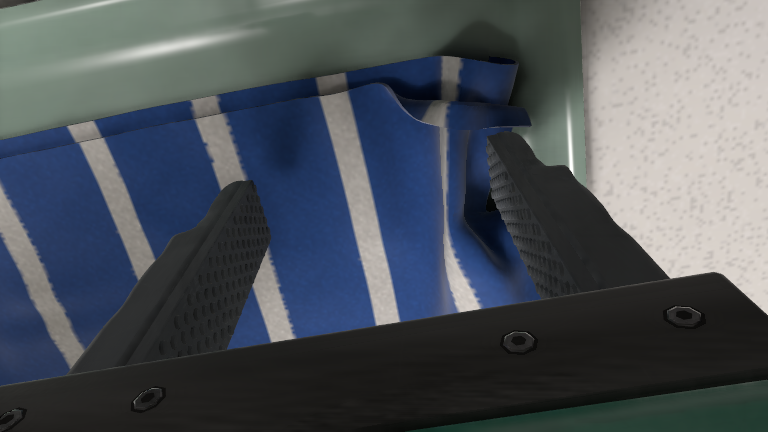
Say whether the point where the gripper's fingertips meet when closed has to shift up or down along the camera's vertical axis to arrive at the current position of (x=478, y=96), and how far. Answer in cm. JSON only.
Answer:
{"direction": "up", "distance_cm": 3.3}

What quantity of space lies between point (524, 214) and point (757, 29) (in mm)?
137

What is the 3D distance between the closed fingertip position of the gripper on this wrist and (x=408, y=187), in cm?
3.0

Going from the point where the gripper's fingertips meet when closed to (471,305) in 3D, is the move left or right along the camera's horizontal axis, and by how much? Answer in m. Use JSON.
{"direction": "right", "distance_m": 0.038}

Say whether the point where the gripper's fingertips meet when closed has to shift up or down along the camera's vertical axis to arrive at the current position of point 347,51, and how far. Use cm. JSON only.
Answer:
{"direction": "up", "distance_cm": 5.1}

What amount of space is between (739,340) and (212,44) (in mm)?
185

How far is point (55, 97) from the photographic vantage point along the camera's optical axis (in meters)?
0.201

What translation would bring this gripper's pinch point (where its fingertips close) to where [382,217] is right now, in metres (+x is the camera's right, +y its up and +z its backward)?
(0.003, -0.010, -0.029)

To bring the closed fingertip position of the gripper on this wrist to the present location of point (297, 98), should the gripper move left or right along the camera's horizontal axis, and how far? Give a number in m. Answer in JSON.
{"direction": "left", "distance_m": 0.029}

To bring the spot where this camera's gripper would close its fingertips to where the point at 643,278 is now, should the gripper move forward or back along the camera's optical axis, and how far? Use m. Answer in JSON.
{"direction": "back", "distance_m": 0.094}

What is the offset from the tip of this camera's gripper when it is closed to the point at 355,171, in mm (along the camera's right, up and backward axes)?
(-8, 8, -20)

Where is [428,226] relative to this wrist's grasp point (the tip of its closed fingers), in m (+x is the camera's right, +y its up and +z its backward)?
(0.022, -0.014, -0.033)

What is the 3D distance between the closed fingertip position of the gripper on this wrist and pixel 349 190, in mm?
27

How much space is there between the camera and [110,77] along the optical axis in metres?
0.198

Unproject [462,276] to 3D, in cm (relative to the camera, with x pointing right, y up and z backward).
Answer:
(3.0, -2.3, -19.9)

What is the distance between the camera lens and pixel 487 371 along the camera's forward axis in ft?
0.211

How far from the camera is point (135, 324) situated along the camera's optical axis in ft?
0.359

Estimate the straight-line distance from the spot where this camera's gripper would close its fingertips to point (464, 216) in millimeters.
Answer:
42

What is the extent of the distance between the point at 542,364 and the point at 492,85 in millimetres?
139

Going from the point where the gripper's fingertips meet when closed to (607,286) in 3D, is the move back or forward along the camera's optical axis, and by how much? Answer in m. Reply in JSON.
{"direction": "back", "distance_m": 0.095}
